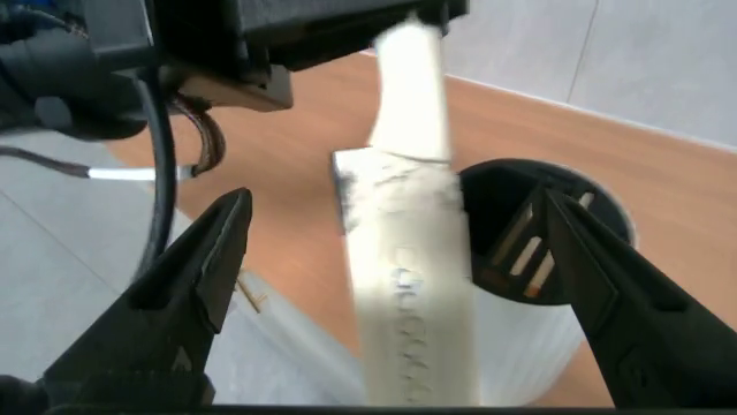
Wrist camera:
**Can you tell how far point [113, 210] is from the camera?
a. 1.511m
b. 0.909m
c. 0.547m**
b

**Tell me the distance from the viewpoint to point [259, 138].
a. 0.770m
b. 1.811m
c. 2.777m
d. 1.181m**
a

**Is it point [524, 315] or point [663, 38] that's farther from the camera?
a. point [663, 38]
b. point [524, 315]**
a

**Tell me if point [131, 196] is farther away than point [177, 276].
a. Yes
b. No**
a

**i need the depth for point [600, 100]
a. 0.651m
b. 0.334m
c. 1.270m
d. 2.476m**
a

